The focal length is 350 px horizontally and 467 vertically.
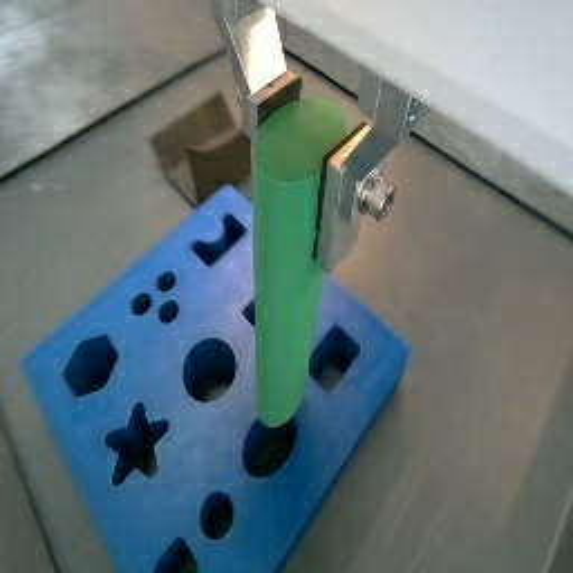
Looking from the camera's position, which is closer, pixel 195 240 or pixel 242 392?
pixel 242 392

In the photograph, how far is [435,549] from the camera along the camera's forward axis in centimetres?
26.2

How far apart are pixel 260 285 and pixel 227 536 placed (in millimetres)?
141

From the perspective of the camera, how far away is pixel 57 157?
49.1 centimetres

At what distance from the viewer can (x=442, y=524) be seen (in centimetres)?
26.9

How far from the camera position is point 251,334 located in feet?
0.965

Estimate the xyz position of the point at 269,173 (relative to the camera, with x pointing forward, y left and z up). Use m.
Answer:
(0.113, 0.003, 0.028)

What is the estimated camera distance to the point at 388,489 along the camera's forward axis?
0.282 metres

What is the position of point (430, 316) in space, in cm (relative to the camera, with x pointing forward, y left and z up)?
(35.8, -15.5, -2.1)

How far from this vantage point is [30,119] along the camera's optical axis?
0.479 meters

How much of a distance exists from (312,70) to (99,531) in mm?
557

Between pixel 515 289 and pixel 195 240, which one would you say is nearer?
pixel 195 240

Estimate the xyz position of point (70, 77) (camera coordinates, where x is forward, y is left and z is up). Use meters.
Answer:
(0.499, 0.301, 0.229)

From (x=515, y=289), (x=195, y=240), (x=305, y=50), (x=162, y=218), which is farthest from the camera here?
(x=305, y=50)

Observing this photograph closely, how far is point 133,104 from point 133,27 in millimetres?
84

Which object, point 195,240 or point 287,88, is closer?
point 287,88

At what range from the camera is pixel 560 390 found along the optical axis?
12.51 inches

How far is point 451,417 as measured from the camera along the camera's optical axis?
0.308 metres

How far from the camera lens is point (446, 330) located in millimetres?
350

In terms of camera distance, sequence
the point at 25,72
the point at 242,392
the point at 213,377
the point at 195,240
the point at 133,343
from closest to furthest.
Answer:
the point at 242,392 < the point at 133,343 < the point at 213,377 < the point at 195,240 < the point at 25,72

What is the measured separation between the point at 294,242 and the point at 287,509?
158 millimetres

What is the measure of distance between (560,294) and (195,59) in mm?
577

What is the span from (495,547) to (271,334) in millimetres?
229
